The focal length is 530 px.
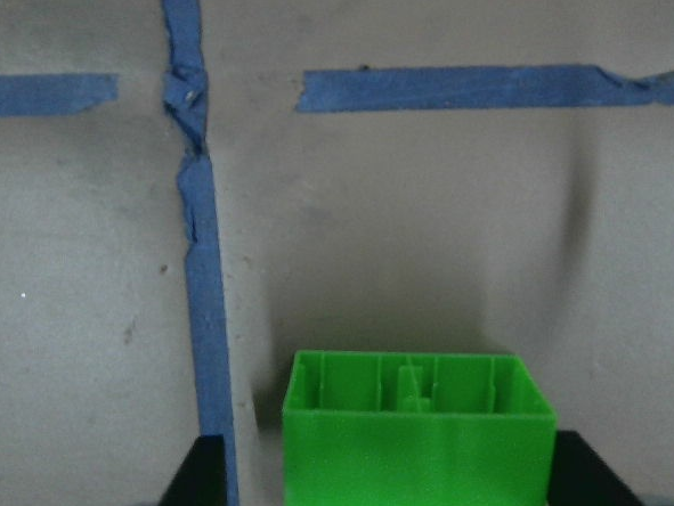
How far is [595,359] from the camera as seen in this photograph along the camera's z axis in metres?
0.15

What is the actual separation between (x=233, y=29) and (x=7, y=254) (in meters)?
0.09

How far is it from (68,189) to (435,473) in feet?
0.38

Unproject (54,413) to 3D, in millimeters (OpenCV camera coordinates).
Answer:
(-84, 48, 159)

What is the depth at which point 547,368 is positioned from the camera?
0.15 m

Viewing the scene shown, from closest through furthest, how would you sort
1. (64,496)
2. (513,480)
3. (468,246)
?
(513,480), (468,246), (64,496)

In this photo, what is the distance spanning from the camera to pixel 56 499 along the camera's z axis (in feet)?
0.55

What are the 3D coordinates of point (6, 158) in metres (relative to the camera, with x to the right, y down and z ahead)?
(-0.087, -0.025, 0.140)

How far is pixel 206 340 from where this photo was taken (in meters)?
0.15

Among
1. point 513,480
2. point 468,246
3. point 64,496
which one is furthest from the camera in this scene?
point 64,496

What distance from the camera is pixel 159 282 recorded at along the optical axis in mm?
148

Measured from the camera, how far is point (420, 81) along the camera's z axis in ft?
0.43

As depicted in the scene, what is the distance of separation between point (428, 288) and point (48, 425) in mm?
121

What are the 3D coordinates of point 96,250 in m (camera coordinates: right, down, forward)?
(-0.066, -0.001, 0.146)

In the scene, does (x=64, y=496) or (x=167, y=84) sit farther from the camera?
(x=64, y=496)

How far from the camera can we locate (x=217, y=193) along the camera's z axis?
0.462 ft

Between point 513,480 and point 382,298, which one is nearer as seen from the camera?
point 513,480

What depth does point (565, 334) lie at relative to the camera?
14.8cm

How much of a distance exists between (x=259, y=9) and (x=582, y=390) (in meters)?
0.14

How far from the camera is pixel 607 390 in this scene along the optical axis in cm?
15.2

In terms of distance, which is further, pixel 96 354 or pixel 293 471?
pixel 96 354

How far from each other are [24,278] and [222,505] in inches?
3.27

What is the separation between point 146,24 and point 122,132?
2.7 centimetres
